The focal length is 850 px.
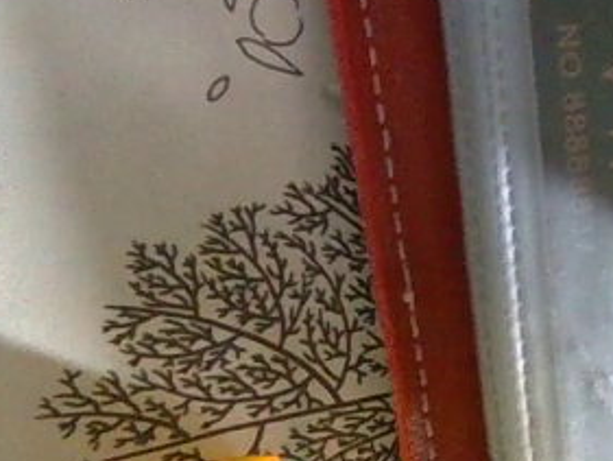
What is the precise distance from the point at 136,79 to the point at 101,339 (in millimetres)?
27

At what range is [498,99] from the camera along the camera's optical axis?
0.084 meters

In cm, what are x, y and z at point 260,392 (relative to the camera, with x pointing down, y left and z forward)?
(1.8, 0.5, 9.7)

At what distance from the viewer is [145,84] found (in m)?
0.090

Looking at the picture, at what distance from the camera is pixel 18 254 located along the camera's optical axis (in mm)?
89

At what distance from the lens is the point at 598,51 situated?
0.085 meters

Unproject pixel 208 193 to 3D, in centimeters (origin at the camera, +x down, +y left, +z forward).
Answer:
(-0.4, 1.0, 9.3)

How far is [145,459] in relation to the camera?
0.095 meters

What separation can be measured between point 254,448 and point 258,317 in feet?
0.048

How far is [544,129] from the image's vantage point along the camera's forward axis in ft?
0.280

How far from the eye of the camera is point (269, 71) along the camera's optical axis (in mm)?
93

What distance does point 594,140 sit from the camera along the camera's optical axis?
0.087 metres

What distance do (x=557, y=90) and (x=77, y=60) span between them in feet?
0.158

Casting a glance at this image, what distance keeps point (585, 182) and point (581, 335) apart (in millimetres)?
17

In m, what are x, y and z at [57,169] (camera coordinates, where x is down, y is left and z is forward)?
(-0.006, 0.024, 0.089)

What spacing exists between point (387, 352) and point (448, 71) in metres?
0.031

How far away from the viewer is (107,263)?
91mm
